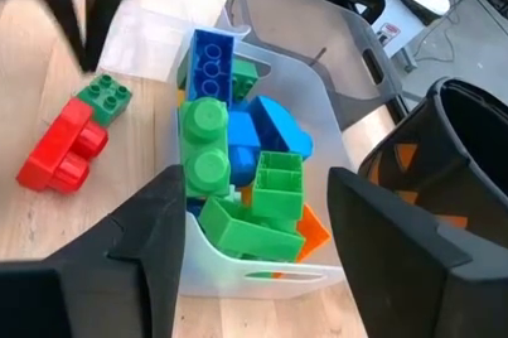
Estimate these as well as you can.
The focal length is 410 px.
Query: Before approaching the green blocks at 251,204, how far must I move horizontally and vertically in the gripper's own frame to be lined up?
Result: Right: 0.7 cm, then down: 8.6 cm.
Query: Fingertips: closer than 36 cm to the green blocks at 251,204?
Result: Yes.
